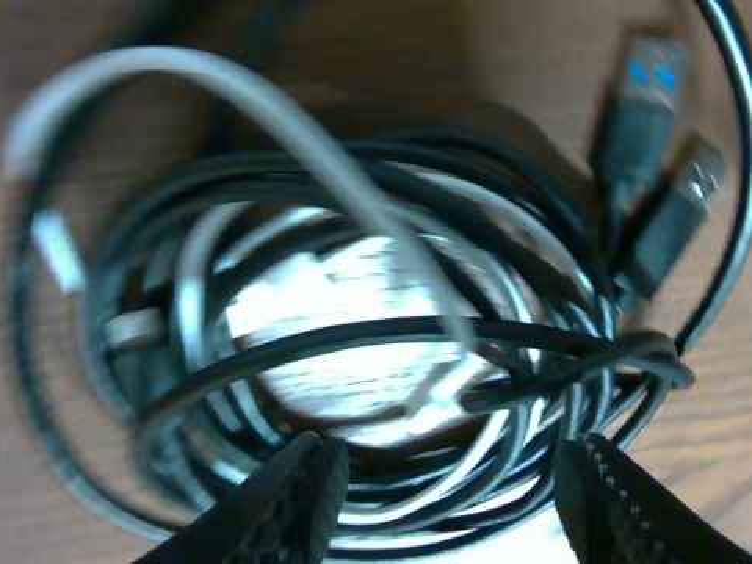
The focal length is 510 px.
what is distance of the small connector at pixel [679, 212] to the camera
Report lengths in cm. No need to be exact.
13 cm, roughly.
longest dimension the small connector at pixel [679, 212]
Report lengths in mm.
close to 41 mm
